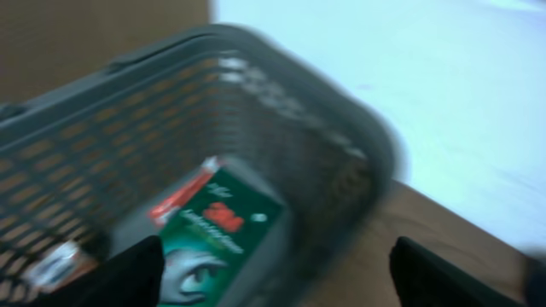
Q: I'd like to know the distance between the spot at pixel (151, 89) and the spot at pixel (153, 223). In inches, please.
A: 9.0 inches.
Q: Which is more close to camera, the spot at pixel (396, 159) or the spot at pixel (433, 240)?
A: The spot at pixel (396, 159).
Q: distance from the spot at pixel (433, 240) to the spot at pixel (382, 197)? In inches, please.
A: 14.3 inches.
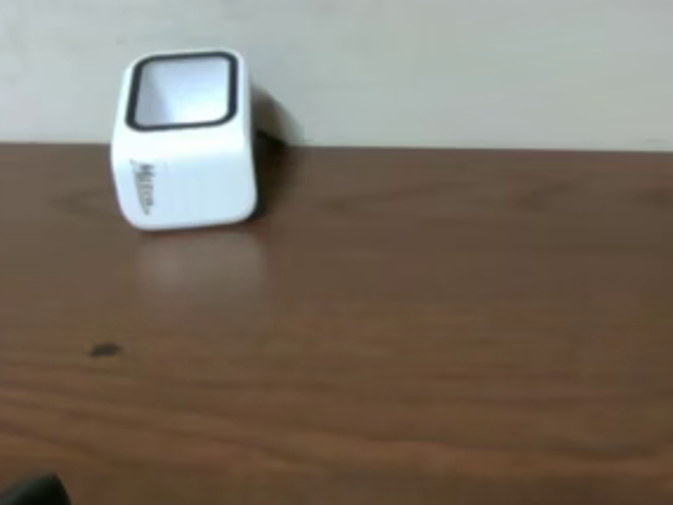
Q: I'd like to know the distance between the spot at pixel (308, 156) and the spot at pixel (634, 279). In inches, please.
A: 11.3 inches.
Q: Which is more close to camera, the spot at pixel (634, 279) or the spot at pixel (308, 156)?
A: The spot at pixel (634, 279).
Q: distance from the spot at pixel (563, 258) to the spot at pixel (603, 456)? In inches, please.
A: 6.4 inches.
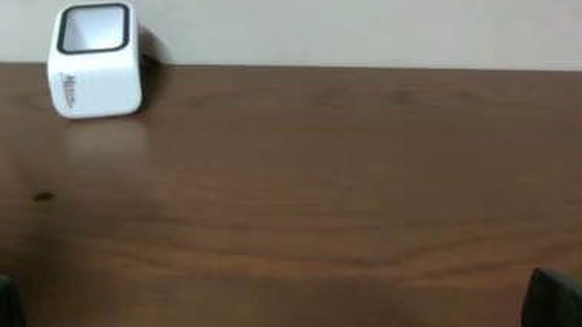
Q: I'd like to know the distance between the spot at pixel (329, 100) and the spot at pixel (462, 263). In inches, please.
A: 9.8 inches.
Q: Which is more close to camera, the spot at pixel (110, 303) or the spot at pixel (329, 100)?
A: The spot at pixel (110, 303).
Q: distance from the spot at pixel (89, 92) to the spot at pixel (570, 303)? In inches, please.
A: 18.5 inches.
